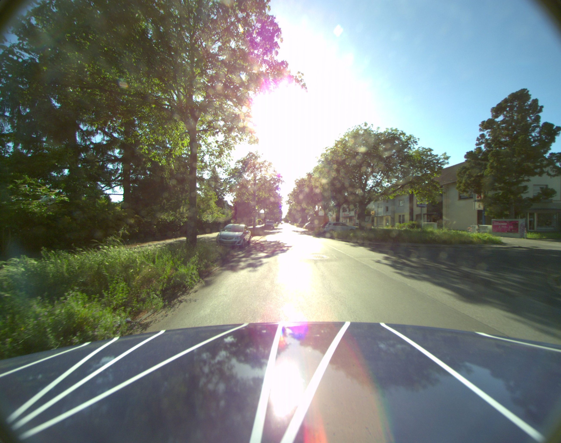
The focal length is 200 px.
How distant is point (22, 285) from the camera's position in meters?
2.87

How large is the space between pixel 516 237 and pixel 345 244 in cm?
1543

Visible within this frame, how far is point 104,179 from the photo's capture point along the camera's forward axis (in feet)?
52.5

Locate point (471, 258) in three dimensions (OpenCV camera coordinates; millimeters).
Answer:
(8304, 1529, 8595)

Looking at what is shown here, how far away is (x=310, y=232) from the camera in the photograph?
1205 inches

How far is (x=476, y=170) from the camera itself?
20.0m

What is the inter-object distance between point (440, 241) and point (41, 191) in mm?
21268

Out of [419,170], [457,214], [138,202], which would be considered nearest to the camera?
[419,170]

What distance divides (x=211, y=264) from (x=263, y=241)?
11.6 meters

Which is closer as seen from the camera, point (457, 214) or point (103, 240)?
point (103, 240)

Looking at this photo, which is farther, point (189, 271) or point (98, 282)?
point (189, 271)

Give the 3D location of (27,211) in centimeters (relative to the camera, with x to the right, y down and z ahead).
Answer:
(-797, -40, 619)

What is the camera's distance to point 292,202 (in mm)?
43763

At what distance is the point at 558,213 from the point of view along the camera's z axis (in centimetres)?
2251

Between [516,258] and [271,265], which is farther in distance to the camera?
[516,258]

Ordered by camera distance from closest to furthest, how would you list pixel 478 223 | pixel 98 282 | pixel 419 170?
1. pixel 98 282
2. pixel 419 170
3. pixel 478 223

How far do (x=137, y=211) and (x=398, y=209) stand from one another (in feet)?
132

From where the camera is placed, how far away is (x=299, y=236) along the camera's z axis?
21.5 meters

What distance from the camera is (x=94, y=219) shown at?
9.52 m

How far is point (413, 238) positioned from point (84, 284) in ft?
54.1

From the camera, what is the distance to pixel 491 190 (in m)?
18.1

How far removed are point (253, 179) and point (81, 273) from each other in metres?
23.4

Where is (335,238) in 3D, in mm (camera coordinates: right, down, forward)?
(5005, 1361, 18208)
